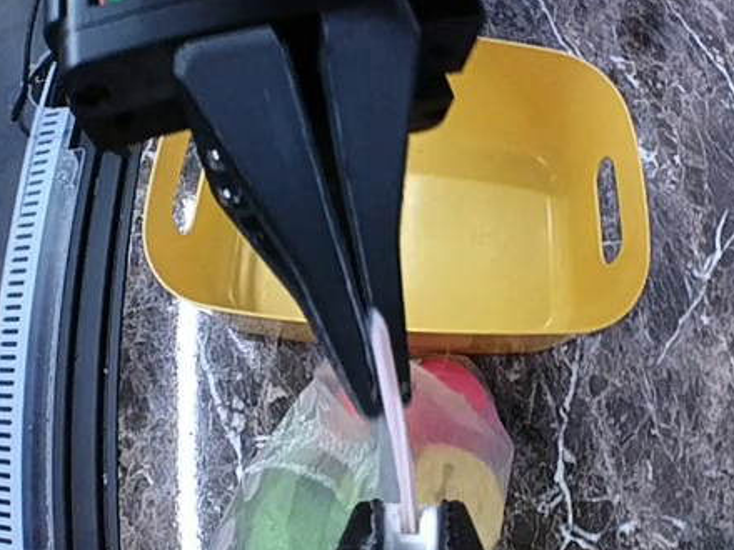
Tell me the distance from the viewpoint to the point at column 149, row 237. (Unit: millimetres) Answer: 327 millimetres
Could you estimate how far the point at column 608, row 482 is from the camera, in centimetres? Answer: 38.4 centimetres
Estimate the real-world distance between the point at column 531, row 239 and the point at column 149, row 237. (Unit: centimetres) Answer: 28.7 centimetres
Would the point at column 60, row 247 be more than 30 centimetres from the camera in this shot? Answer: yes
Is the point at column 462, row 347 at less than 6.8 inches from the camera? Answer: no
